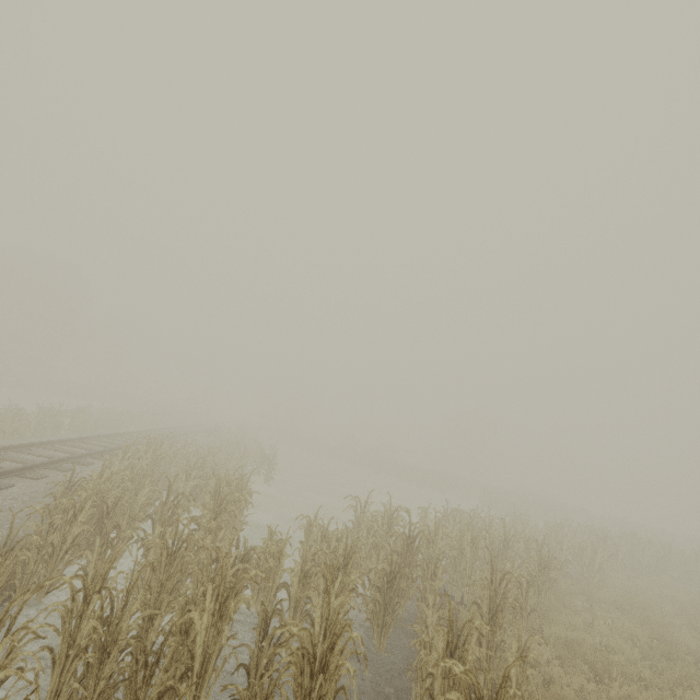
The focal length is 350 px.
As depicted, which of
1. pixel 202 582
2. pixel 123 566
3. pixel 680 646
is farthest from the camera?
pixel 680 646

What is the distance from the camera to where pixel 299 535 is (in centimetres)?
1191

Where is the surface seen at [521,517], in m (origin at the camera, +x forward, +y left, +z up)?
(18.05, -8.83, -8.66)

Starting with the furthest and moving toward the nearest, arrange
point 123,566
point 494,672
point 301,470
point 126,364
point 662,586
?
point 126,364 > point 301,470 > point 662,586 > point 123,566 > point 494,672

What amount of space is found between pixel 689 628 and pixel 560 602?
171 inches

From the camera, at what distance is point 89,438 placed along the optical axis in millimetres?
14695

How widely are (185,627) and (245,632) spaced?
8.89 ft

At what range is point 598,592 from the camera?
40.2 ft

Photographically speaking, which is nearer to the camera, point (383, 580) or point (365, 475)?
point (383, 580)

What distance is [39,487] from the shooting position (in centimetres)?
821

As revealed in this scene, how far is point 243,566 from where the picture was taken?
5.58 m

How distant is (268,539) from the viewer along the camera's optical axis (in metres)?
6.98

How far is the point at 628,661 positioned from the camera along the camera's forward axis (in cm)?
733

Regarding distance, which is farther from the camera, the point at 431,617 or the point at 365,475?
the point at 365,475

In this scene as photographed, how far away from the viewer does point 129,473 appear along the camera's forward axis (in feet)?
28.4

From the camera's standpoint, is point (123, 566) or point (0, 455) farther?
point (0, 455)

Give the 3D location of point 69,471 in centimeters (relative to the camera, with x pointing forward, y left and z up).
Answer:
(984, 789, -343)

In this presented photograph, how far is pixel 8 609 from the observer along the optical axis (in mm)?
2846
